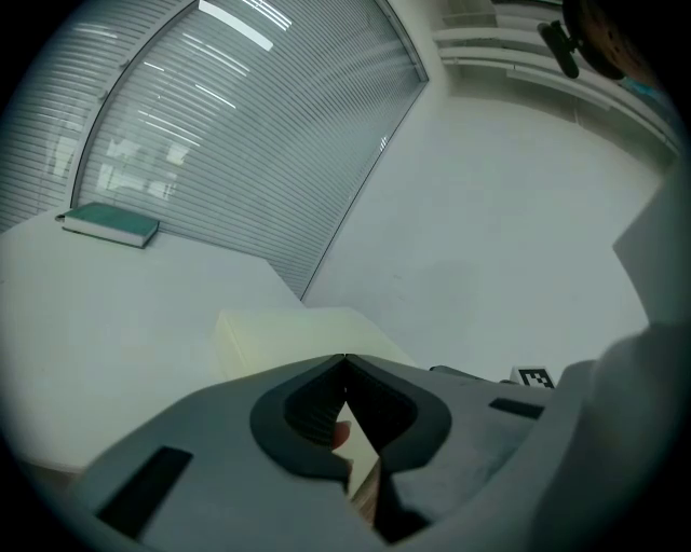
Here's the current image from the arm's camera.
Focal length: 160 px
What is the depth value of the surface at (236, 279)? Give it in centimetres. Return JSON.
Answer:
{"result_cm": 41.1}
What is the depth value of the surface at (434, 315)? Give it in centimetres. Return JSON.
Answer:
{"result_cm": 80.9}
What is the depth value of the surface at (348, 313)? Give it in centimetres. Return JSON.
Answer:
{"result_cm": 40.9}
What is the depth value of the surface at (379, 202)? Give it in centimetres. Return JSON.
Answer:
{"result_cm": 84.3}
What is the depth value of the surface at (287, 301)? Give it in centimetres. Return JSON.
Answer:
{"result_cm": 46.3}
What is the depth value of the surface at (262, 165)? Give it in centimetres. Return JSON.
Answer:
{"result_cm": 48.6}
